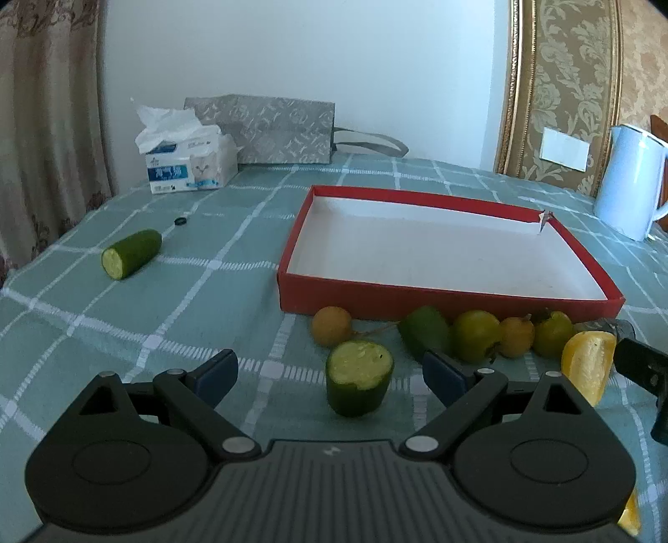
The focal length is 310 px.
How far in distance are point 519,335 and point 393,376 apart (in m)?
0.093

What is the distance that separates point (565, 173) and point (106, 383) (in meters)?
1.005

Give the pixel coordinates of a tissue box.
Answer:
[188,161]

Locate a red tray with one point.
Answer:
[439, 299]

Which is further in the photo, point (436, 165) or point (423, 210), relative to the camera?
point (436, 165)

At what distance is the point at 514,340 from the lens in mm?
185

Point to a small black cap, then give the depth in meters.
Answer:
(180, 221), 0.347 meters

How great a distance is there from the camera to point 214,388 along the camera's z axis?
0.111m

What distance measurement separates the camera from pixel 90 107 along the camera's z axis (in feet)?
2.316

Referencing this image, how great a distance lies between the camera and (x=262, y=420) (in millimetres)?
155

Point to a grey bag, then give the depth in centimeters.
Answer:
(267, 127), 51.6 centimeters

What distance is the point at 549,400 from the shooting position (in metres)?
0.076

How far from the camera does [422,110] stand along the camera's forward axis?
2.405 feet

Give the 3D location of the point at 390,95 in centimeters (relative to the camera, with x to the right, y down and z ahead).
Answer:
(15.7, -48.6, 72.2)

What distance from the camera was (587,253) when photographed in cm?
26.4

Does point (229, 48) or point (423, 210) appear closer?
point (423, 210)

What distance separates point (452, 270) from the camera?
28.1 centimetres

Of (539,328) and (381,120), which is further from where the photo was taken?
(381,120)

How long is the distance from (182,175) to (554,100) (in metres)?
0.888

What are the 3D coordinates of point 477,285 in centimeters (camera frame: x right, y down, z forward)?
(13.4, 0.6, 26.4)

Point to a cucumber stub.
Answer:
(358, 382)

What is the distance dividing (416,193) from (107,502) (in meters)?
0.385
